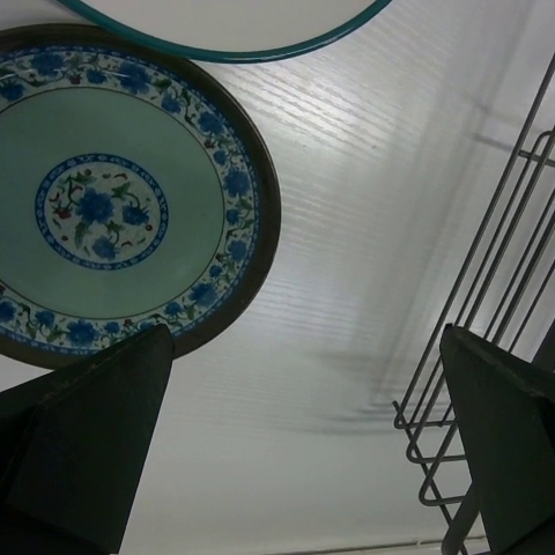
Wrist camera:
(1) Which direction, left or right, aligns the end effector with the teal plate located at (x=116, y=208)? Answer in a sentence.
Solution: I'm going with left.
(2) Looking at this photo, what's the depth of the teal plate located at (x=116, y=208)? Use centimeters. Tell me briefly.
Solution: Looks like 20 cm.
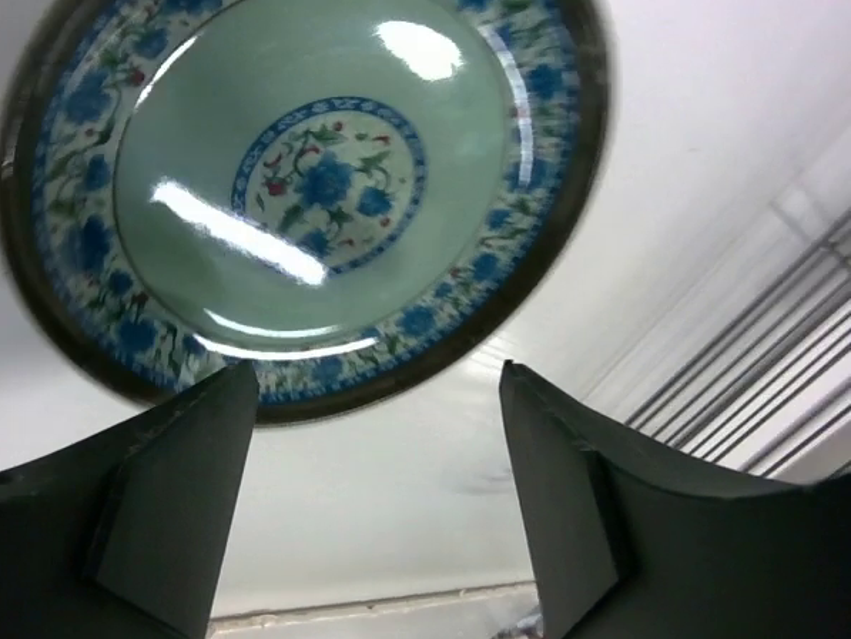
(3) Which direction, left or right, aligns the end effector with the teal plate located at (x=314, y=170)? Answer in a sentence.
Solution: I'm going with left.
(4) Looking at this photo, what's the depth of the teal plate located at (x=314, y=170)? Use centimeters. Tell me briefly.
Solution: Looks like 14 cm.
